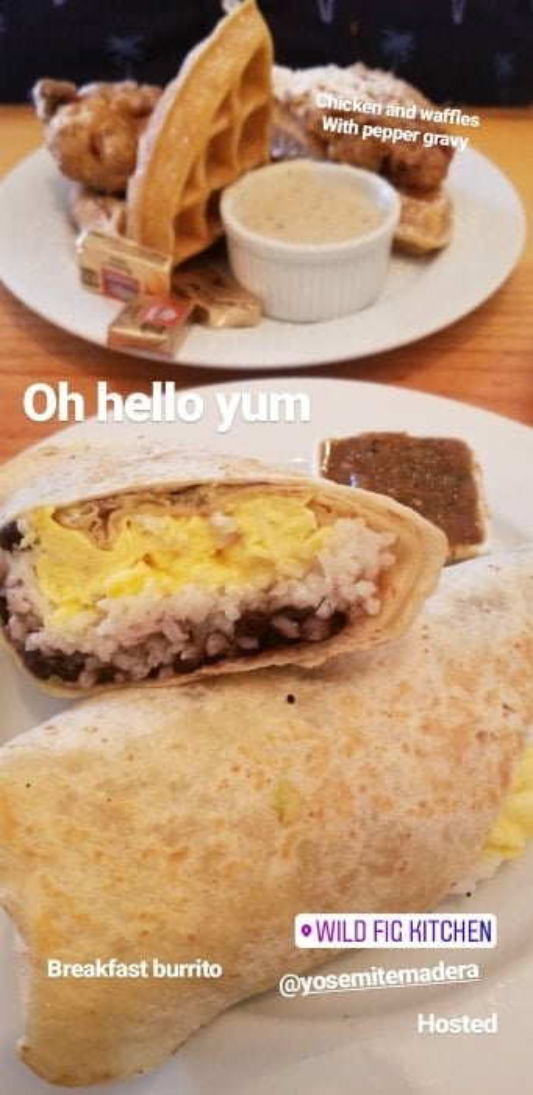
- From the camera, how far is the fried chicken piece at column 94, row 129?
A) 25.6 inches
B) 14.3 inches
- A) 25.6 inches
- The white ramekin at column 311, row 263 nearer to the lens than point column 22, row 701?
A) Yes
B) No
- B) No
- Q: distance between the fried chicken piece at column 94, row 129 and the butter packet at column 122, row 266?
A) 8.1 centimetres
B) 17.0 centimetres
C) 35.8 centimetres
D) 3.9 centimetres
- A) 8.1 centimetres
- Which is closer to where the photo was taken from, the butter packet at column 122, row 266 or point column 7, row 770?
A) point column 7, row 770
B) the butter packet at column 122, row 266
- A) point column 7, row 770
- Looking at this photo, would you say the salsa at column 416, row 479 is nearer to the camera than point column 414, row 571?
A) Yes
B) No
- B) No
